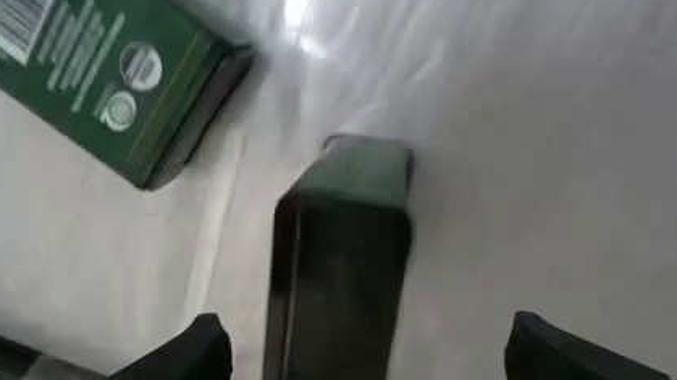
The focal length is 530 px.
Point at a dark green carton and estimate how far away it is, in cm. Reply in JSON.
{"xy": [89, 59], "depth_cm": 16.8}
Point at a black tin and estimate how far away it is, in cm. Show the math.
Position in the image: (338, 280)
Edges: (270, 270), (403, 284)
Size in pixels = sqrt((403 - 270)^2 + (284 - 270)^2) = 134 px
Real size ≈ 3.1 cm
Depth = focal length * real size / size in pixels = 530 * 3.1 / 134 = 12.3 cm
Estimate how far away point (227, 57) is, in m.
0.17
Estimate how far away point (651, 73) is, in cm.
18.0
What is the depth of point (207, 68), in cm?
16.6
